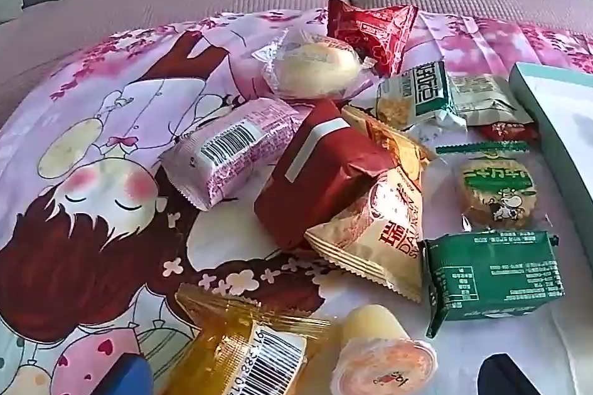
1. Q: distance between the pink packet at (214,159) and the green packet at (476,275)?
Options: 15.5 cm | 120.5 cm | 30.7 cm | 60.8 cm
15.5 cm
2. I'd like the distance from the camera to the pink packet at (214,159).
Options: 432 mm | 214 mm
214 mm
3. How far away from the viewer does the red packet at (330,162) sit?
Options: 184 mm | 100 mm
184 mm
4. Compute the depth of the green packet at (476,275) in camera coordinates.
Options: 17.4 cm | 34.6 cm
17.4 cm
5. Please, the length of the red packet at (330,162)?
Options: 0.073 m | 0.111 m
0.073 m
